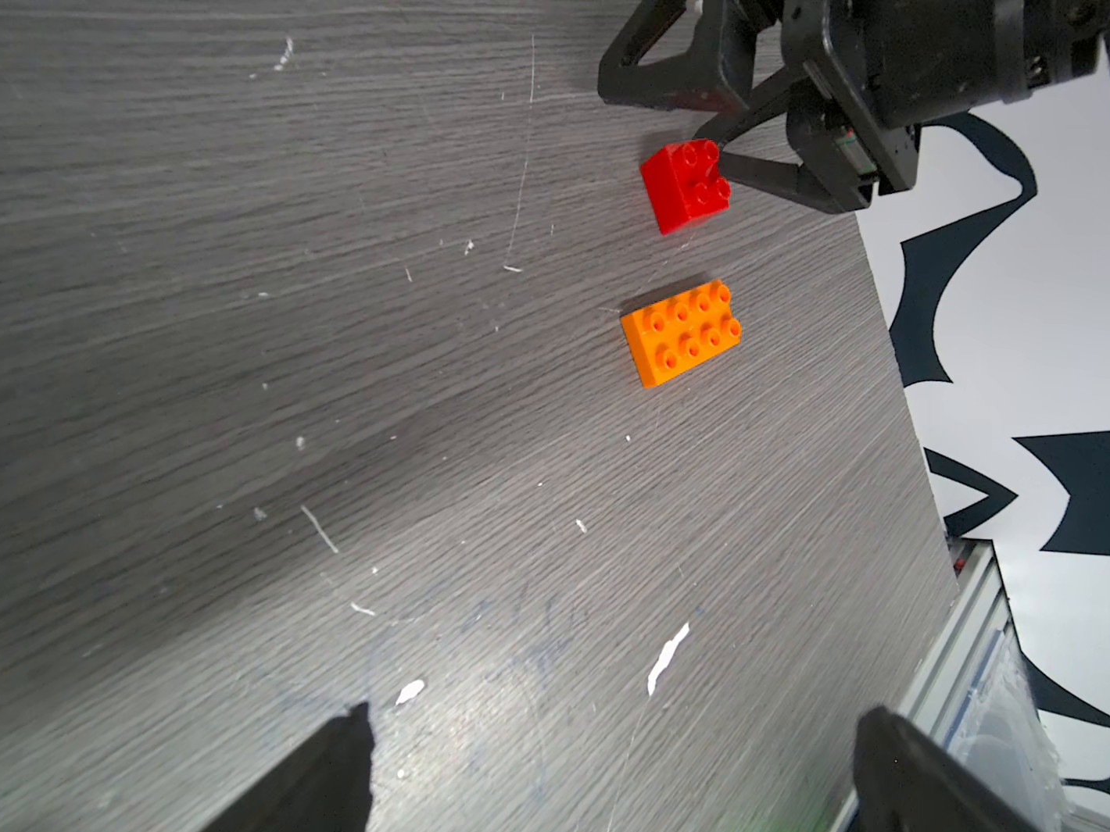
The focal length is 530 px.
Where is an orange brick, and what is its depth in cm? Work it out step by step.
Pixel: (682, 330)
Edge pixels: (671, 298), (697, 365)
Size in the image = √((697 − 671)² + (365 − 298)²) = 72 px
Real size ≈ 3.1 cm
Distance from the camera = focal length × real size ÷ size in the image = 530 × 3.1 ÷ 72 = 22.8 cm
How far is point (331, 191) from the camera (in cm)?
16.5
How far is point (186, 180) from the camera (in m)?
0.144
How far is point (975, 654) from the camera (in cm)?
43.5
